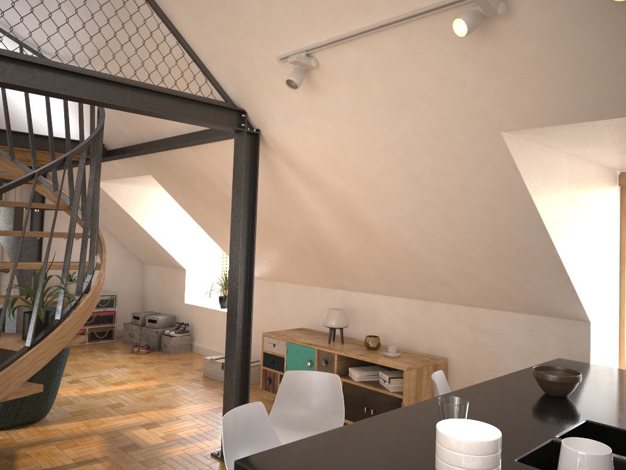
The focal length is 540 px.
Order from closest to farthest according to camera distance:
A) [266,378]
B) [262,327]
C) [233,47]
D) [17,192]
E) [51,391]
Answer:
[233,47] < [51,391] < [266,378] < [262,327] < [17,192]

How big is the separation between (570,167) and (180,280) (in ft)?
18.5

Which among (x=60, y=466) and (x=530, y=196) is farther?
(x=60, y=466)

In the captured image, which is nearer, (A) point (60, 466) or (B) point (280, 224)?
(A) point (60, 466)

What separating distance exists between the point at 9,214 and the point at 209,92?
1.87m

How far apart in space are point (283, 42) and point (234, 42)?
0.40 m

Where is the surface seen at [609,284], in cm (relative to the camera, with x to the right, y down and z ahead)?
(220, 54, 403)

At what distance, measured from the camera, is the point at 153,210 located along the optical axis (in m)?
7.28

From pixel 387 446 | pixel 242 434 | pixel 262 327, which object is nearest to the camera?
pixel 387 446

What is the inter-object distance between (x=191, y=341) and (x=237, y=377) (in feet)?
12.1

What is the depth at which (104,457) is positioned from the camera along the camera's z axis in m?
3.82

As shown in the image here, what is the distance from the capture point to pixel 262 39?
3264 mm

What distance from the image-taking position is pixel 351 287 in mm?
5306

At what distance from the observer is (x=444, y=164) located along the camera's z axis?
3297 millimetres

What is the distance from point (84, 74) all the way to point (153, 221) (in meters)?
4.33

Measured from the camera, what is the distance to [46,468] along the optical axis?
361 cm

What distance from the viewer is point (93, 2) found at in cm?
386

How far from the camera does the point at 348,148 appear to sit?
3.65 m

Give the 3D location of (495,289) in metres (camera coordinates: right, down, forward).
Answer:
(1.36, 0.58, 4.05)

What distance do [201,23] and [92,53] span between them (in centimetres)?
145

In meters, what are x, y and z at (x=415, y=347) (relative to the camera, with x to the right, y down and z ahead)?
(0.90, 1.19, 4.79)

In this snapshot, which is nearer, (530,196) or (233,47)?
(530,196)

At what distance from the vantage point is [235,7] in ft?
10.4
